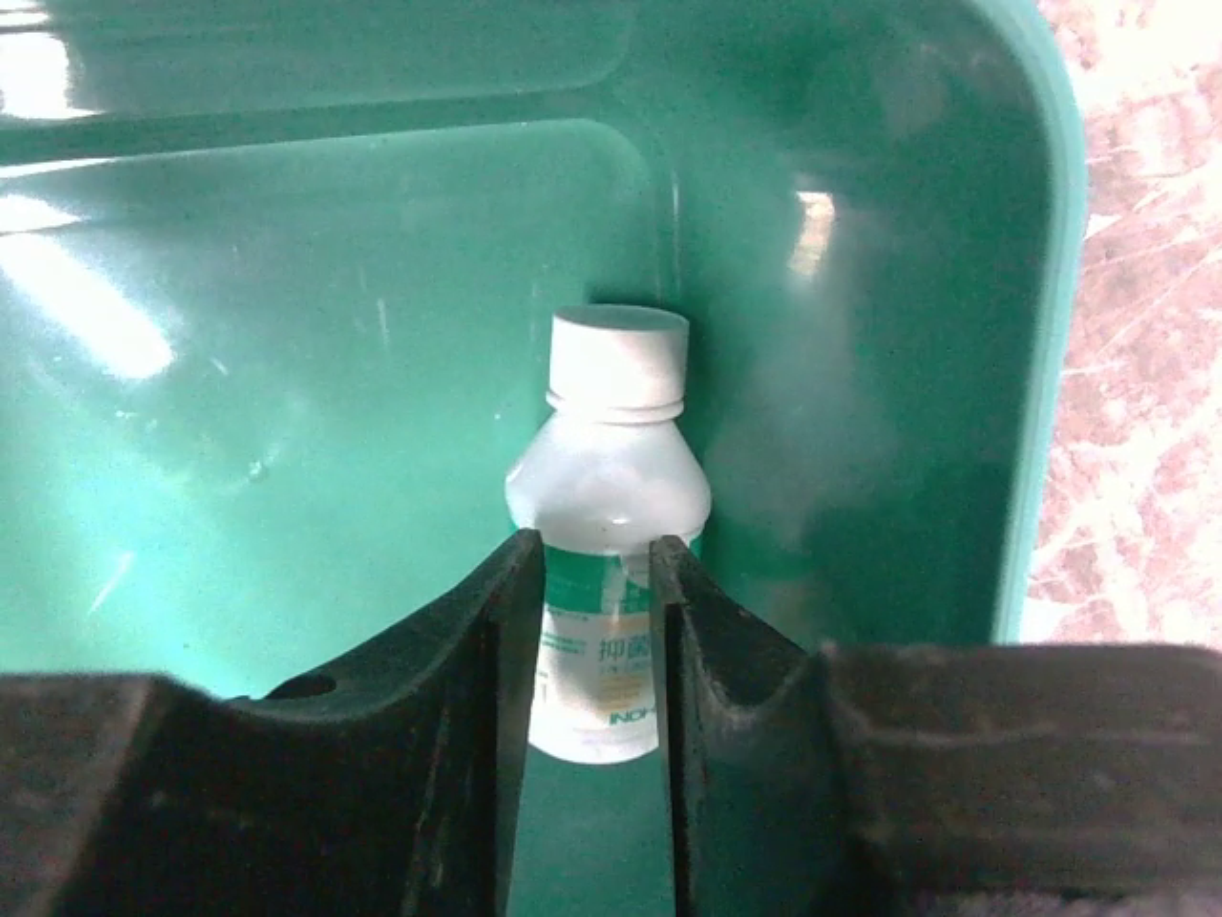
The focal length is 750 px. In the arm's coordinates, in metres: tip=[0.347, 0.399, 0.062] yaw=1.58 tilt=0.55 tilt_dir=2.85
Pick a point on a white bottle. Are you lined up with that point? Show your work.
White bottle: pixel (608, 478)
Going straight down, the gripper lands at: (609, 536)
Offset right in the picture ≈ 0.000 m
Offset up in the picture ≈ 0.010 m
Picture right, in the arm's axes = (cos(yaw), sin(yaw)) = (cos(1.58), sin(1.58)) = (-0.009, 1.000)
Picture up, in the arm's axes = (-sin(yaw), cos(yaw)) = (-1.000, -0.009)
Move = offset right * picture right + offset up * picture up = 0.000 * (-0.009, 1.000) + 0.010 * (-1.000, -0.009) = (-0.010, 0.000) m
Target = tip + move = (0.347, 0.399) + (-0.010, 0.000) = (0.337, 0.399) m
Length of the move = sqrt((-0.010)^2 + 0.000^2) = 0.010 m
Lined up (within 0.02 m)? 0.010 < 0.02, so yes
